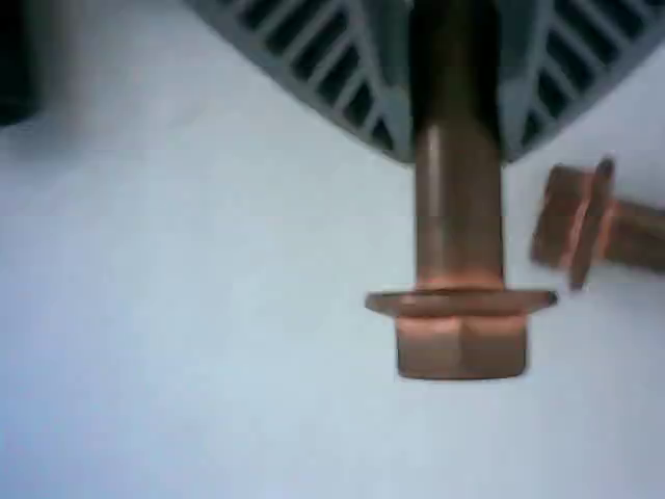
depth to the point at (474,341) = 6.9 cm
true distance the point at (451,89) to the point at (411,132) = 0.9 cm
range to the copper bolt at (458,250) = 7.2 cm
